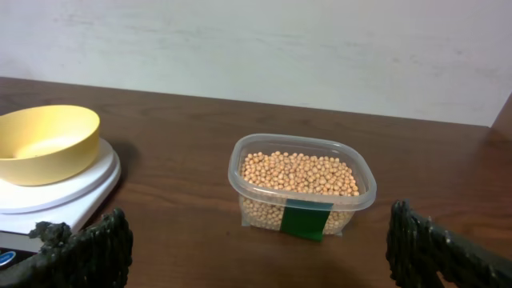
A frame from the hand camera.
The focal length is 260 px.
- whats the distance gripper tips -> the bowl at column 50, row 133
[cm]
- 35.4 cm
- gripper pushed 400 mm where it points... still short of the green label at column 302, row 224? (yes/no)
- no
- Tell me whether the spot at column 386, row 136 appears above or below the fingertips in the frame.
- above
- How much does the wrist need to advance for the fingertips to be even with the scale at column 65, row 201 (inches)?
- 6.0 in
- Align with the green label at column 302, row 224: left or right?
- right
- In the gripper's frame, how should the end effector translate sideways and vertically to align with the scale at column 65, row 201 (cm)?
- 20.3 cm left, 10.1 cm down
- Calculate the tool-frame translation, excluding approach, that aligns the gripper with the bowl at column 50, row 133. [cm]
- 26.2 cm left, 5.5 cm down
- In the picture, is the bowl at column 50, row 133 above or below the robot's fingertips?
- above
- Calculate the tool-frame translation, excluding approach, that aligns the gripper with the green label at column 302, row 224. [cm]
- 5.3 cm right, 12.7 cm down
